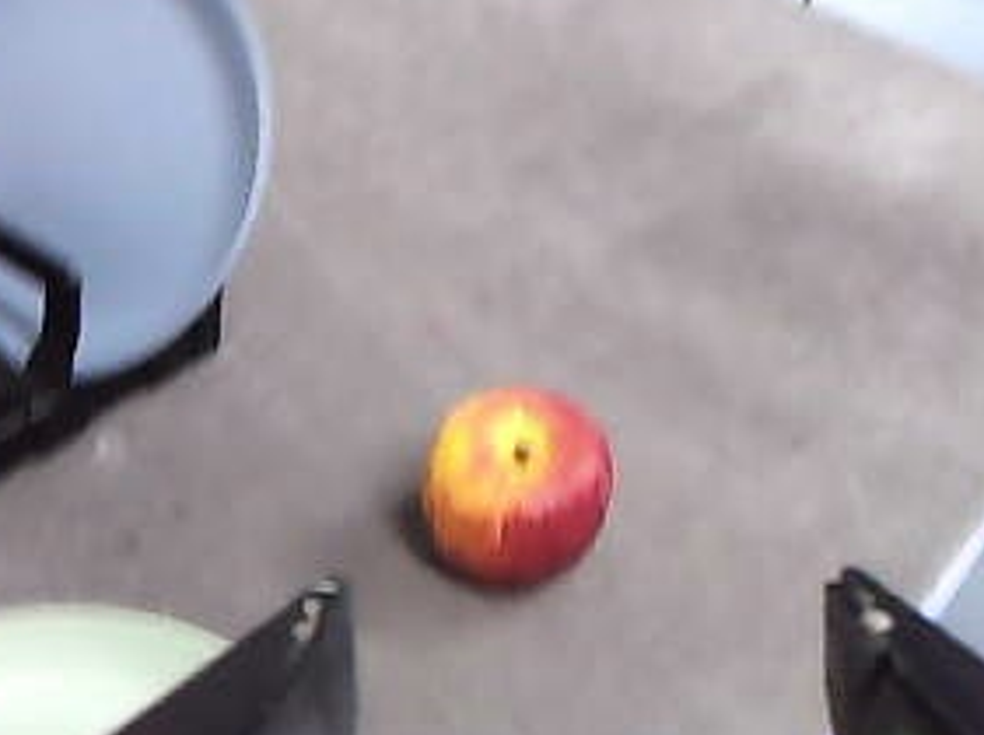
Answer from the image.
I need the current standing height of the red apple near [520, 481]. Approximately 2.3 inches.
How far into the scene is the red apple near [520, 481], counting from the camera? Approximately 23.4 inches.
